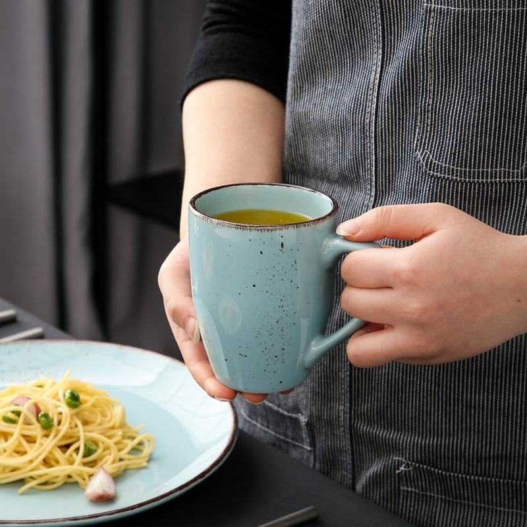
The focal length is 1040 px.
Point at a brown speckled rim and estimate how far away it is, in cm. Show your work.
Position in the image: (258, 226)
Edge pixels: (188, 207), (337, 209)
Apparent span = √((337 - 188)² + (209 - 207)²) = 149 px
Physical span ≈ 8.3 cm
Depth = focal length × physical span / apparent span = 1040 × 8.3 / 149 = 57.9 cm
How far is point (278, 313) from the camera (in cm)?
58.5
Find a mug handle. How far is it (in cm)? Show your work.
Position in the image: (352, 325)
Edge pixels: (311, 367), (347, 240)
Apparent span = √((347 - 311)² + (367 - 240)²) = 132 px
Physical span ≈ 7.7 cm
Depth = focal length × physical span / apparent span = 1040 × 7.7 / 132 = 60.7 cm
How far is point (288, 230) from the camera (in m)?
0.56
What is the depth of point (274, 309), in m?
0.58
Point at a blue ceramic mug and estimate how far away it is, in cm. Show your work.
Position in the image: (265, 284)
Edge pixels: (263, 185), (267, 392)
Apparent span = √((267 - 263)² + (392 - 185)²) = 207 px
Physical span ≈ 11.8 cm
Depth = focal length × physical span / apparent span = 1040 × 11.8 / 207 = 59.3 cm
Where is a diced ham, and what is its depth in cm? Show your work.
Position in the image: (101, 486)
Edge pixels: (95, 500), (107, 471)
Apparent span = √((107 - 95)² + (500 - 471)²) = 31 px
Physical span ≈ 2.1 cm
Depth = focal length × physical span / apparent span = 1040 × 2.1 / 31 = 70.5 cm
